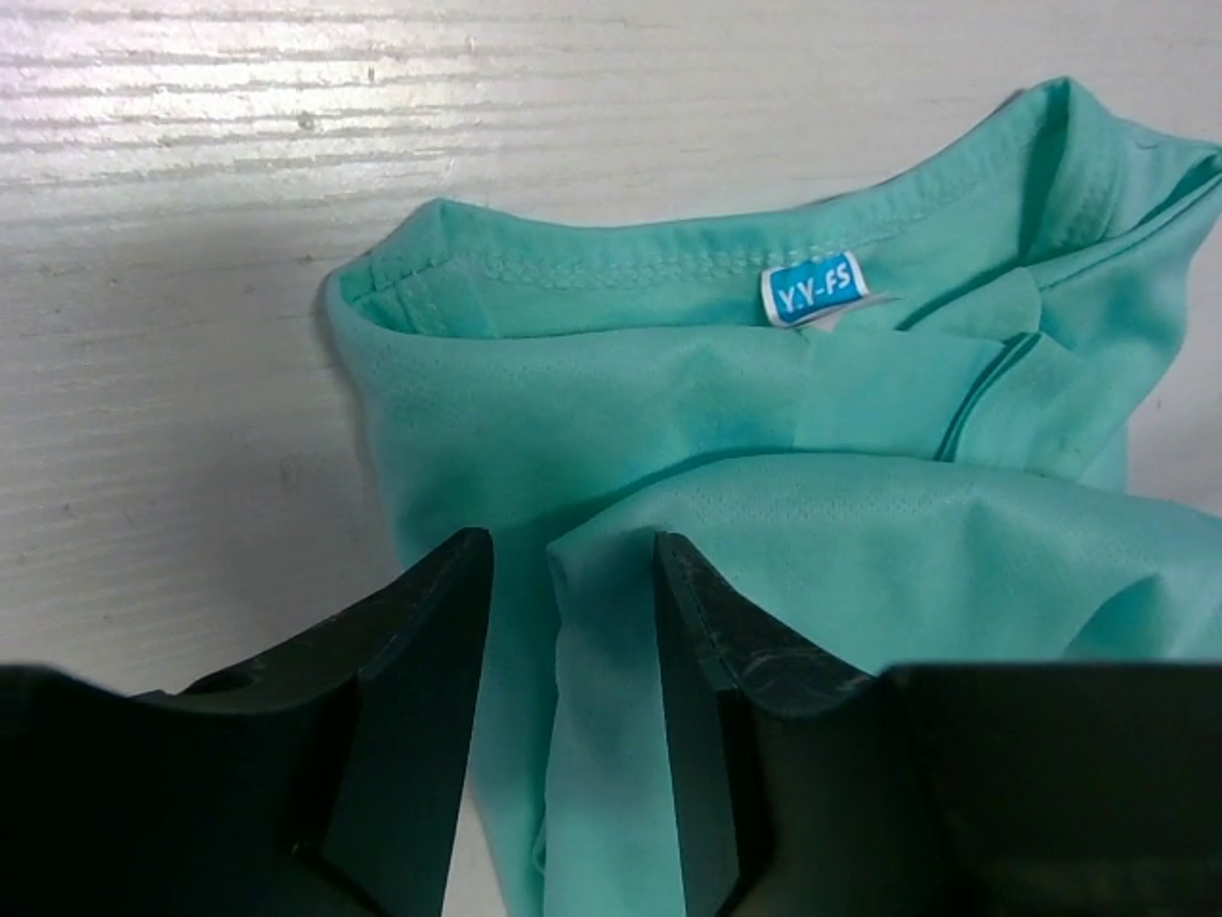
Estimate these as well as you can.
Verify: width of the small blue label at (799, 291) > 2.7 cm? (yes/no)
No.
Can you estimate how far the soft teal-turquoise cotton t-shirt at (579, 392) is from the small blue label at (799, 291), in cm?
6 cm.
